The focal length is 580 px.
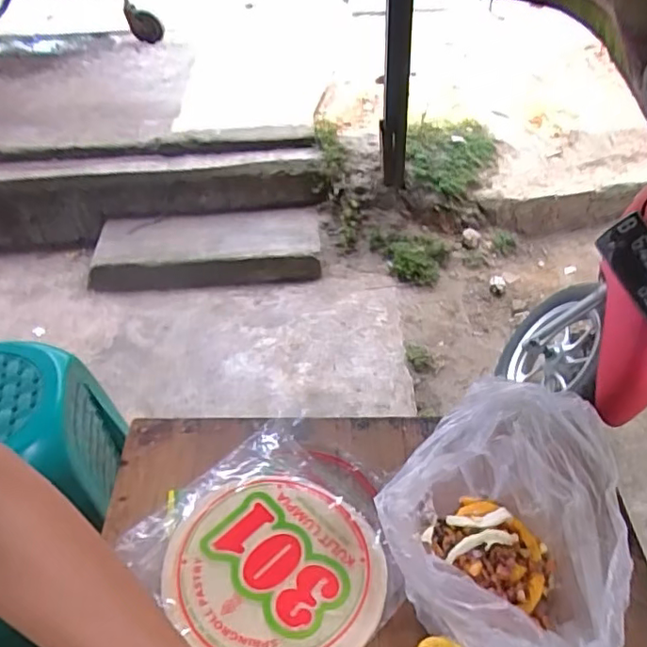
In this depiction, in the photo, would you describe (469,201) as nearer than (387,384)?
No

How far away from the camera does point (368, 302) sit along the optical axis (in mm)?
2361

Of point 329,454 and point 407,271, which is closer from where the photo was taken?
point 329,454

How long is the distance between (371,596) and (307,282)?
190.9cm

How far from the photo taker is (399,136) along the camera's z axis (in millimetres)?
2513

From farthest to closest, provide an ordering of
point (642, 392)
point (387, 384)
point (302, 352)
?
point (302, 352)
point (387, 384)
point (642, 392)

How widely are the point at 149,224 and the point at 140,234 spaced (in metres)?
0.085

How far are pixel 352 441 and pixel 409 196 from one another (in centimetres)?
212.0

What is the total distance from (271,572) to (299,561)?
0.032 metres

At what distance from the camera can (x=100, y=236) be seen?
2661mm

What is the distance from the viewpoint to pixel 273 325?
223.3 centimetres

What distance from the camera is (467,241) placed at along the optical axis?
9.081ft

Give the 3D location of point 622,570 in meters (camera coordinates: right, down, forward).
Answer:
(0.242, 0.200, 0.450)

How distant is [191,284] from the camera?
2.441m

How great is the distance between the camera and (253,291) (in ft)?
7.699

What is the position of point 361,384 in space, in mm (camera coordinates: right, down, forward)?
(129, 208, 1956)

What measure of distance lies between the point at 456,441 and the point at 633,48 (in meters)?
1.456

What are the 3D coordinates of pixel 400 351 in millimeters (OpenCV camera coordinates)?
(286, 104, 2128)

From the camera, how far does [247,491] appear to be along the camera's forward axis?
67.3 cm

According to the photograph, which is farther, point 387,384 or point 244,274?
point 244,274

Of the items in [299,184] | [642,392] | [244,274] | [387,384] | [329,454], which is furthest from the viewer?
[299,184]

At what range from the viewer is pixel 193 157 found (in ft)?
9.057

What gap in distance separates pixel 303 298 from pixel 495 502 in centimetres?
178.9
